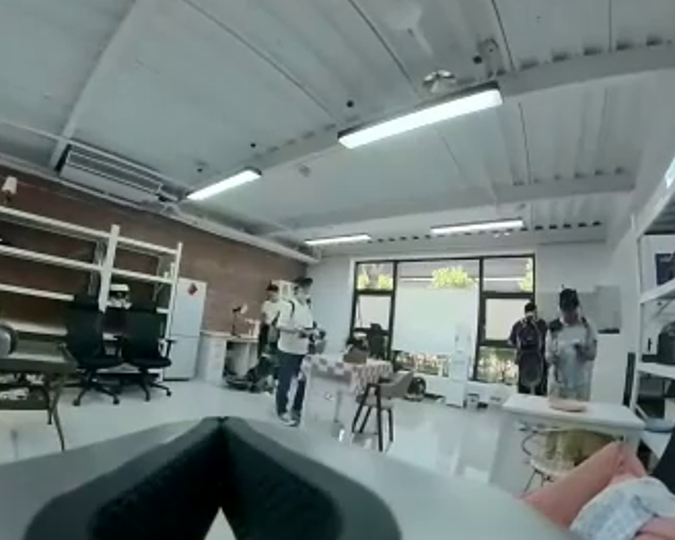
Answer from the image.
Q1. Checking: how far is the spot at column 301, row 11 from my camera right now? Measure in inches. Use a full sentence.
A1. The spot at column 301, row 11 lies at roughly 62.8 inches from the camera.

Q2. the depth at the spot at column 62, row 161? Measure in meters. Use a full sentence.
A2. From the viewpoint of this photo, the spot at column 62, row 161 is 2.709 meters away.

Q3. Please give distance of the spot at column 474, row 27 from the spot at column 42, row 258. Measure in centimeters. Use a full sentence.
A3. Taking depth into account, the spot at column 474, row 27 and the spot at column 42, row 258 are 442.4 centimeters apart.

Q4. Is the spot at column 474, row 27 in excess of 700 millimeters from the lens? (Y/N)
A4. Y

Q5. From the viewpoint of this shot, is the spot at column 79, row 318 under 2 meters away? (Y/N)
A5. N

